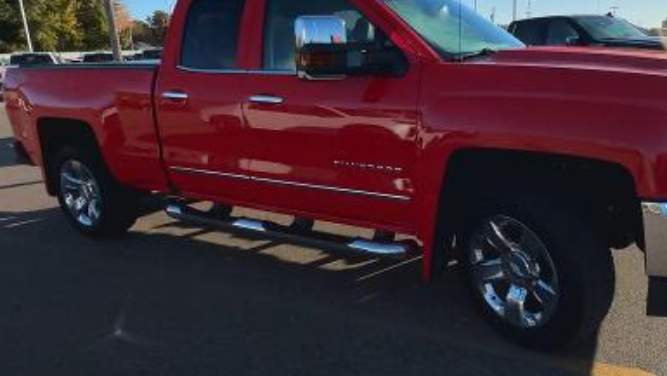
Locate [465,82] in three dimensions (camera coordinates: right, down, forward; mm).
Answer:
(690, -553, 3014)

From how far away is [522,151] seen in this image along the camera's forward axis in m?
2.89

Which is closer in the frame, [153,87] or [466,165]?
[466,165]

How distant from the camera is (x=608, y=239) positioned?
3306mm

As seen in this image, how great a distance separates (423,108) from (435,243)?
2.51ft

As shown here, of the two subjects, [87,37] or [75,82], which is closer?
[75,82]

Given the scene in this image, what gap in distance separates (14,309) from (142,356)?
129 cm

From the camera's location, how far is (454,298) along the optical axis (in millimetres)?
3881

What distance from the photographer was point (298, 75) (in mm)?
3674

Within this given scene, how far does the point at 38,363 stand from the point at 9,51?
61337mm

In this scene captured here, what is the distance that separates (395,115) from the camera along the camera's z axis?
325 centimetres

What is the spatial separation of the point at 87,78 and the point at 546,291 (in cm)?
409

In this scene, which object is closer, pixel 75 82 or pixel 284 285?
pixel 284 285

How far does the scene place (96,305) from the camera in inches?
165

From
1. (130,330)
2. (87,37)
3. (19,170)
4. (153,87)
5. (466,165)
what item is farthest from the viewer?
(87,37)

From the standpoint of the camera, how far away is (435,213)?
3.24 m

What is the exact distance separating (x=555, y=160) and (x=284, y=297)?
206 centimetres

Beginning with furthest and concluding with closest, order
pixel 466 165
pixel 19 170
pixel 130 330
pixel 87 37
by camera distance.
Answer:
pixel 87 37 > pixel 19 170 > pixel 130 330 > pixel 466 165

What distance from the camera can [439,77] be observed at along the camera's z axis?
10.2 ft

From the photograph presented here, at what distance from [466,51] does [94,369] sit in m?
2.71

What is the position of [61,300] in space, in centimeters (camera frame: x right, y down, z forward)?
(-182, 76, 433)

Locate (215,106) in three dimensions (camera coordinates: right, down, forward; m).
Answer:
(-0.80, -0.57, 4.22)

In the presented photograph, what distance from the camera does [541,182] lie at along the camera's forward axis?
9.87 ft
